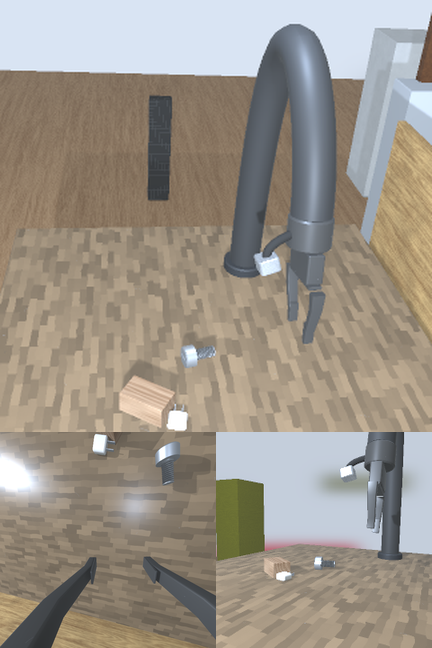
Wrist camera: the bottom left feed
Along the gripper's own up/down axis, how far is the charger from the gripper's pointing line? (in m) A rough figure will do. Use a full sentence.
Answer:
Looking through the wrist camera, the vertical separation between the gripper's forward line and the charger is 0.20 m up.
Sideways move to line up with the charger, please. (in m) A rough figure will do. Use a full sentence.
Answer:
Centering the tool tip on the charger calls for a sideways translation of 0.03 m to the left.
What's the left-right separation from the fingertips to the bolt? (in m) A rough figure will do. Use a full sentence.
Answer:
The side offset from the fingertips to the bolt works out to 0.09 m to the right.
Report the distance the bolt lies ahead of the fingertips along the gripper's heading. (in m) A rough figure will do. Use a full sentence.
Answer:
Depth-wise, along the approach, the bolt lies in front of the fingers by 0.08 m.
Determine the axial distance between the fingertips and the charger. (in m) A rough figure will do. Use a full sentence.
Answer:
Along the tool axis, the charger sits beyond the tool tip by 0.12 m.
